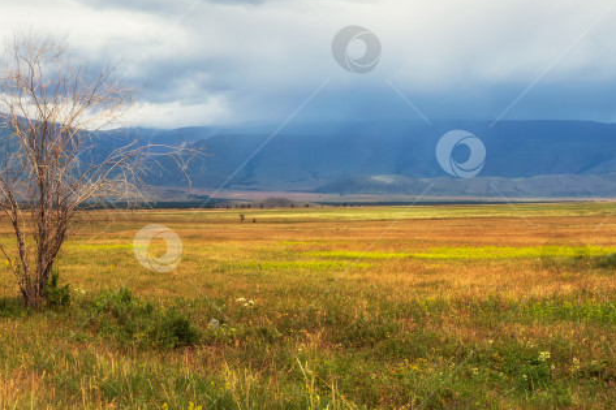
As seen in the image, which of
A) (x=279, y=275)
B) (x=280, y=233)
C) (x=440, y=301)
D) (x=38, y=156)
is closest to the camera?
(x=38, y=156)

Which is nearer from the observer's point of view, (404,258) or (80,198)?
(80,198)

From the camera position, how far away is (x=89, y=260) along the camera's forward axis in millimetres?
36155

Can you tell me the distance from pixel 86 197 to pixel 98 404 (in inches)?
359

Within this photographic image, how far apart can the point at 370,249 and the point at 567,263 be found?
2041 cm

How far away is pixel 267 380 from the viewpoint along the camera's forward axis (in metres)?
9.38

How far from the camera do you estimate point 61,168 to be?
1518cm

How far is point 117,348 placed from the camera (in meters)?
11.9

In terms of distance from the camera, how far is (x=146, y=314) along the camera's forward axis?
1463 cm

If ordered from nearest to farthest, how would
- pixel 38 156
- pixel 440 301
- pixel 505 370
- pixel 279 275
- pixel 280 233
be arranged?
pixel 505 370, pixel 38 156, pixel 440 301, pixel 279 275, pixel 280 233

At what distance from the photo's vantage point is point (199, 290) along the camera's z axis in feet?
71.1

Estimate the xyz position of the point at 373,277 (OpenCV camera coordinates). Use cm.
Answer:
(272, 313, 2688)

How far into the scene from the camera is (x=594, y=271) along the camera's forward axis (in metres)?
27.5

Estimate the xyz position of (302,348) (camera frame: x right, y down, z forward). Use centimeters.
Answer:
(-14, 268, 1157)

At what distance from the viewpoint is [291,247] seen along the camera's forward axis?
51292mm

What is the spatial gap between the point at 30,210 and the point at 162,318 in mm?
4940

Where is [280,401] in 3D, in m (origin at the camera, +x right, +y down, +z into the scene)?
(-0.39, 2.57, 8.09)

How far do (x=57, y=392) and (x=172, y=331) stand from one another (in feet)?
15.9

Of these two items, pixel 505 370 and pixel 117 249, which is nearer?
pixel 505 370

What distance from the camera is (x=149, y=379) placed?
8.95 metres

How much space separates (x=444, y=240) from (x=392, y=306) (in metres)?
44.0

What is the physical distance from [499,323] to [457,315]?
131cm

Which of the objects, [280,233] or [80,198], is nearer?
[80,198]
